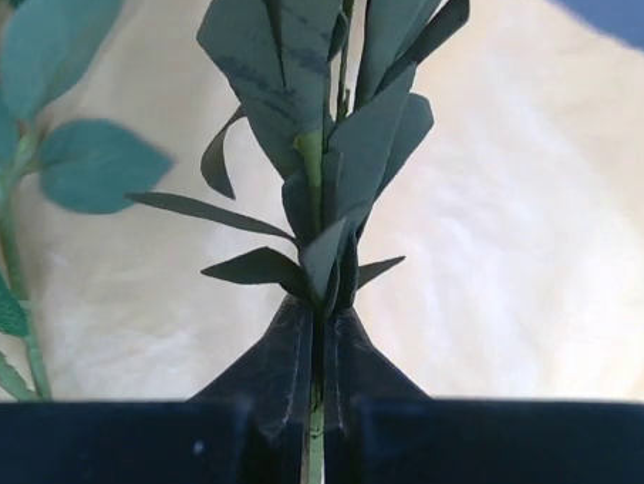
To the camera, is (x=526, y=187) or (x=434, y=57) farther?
(x=526, y=187)

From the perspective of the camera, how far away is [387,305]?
236mm

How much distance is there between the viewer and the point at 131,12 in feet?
0.579

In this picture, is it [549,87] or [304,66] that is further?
[549,87]

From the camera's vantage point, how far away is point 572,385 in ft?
0.949

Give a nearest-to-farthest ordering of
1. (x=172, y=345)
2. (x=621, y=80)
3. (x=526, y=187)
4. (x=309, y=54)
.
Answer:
(x=309, y=54) → (x=172, y=345) → (x=526, y=187) → (x=621, y=80)

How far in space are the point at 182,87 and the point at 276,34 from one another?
0.086 metres

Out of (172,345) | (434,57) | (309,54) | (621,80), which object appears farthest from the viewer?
(621,80)

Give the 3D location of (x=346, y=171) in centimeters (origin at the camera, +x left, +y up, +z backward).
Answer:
(-0.5, 1.5, -11.9)

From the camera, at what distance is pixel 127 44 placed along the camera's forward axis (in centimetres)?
17.8

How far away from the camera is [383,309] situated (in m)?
0.235

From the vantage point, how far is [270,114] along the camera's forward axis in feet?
0.388

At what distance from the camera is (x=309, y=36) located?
10.9 centimetres

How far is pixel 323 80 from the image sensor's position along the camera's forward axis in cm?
11.4

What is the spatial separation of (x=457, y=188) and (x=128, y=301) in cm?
14.1

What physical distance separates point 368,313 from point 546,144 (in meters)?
0.118

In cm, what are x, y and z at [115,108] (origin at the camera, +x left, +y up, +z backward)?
(6.7, 4.3, -18.0)

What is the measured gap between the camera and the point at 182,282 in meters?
0.198

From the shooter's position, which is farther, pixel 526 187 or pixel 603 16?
pixel 603 16

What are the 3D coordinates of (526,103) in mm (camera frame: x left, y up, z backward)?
(-94, 64, -253)

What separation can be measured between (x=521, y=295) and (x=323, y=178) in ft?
0.583

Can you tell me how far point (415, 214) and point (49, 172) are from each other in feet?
0.457

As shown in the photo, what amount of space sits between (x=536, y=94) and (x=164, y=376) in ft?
0.664
